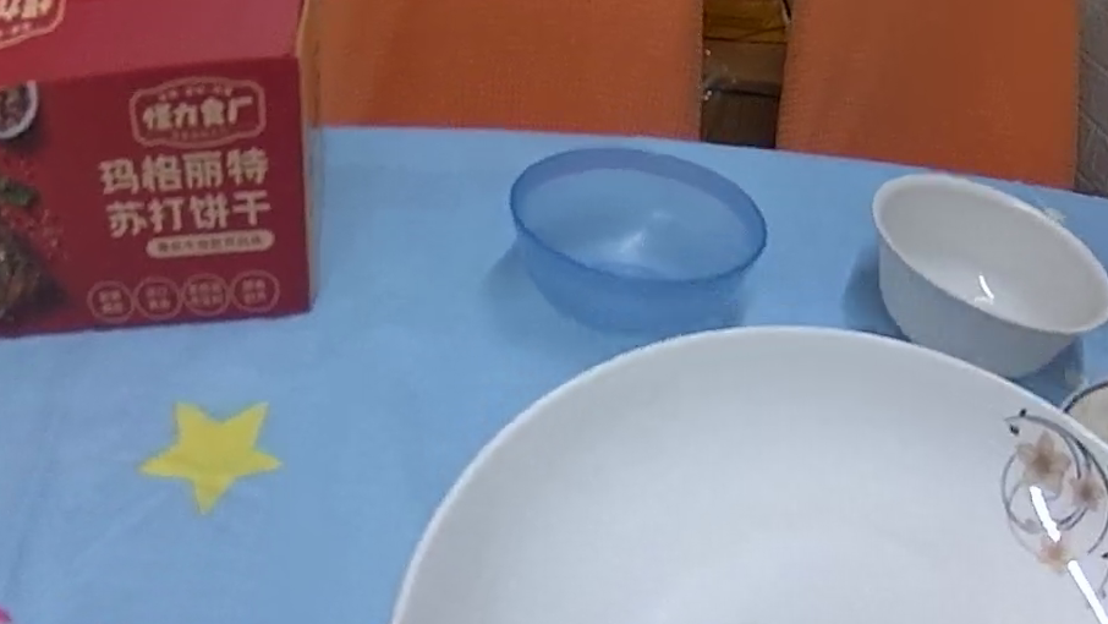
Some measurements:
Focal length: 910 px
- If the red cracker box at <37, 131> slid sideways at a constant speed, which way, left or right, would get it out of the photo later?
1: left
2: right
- 2
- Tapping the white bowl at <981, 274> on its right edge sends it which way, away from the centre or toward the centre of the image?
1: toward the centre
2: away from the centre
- 1
